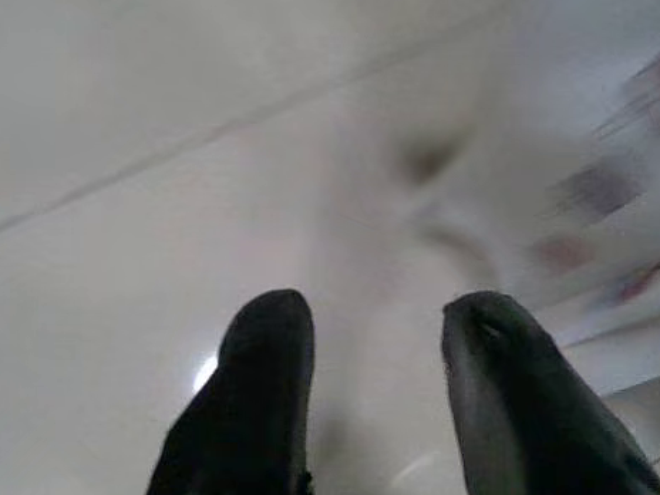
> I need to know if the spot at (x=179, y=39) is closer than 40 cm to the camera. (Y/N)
N
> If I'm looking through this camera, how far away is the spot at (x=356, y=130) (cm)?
~81.6 cm
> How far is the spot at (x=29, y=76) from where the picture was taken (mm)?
~813 mm
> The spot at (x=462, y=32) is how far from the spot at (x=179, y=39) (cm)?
~41.6 cm
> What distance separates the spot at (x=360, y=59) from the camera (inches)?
~33.6 in
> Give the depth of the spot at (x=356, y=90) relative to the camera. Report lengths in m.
~0.836 m
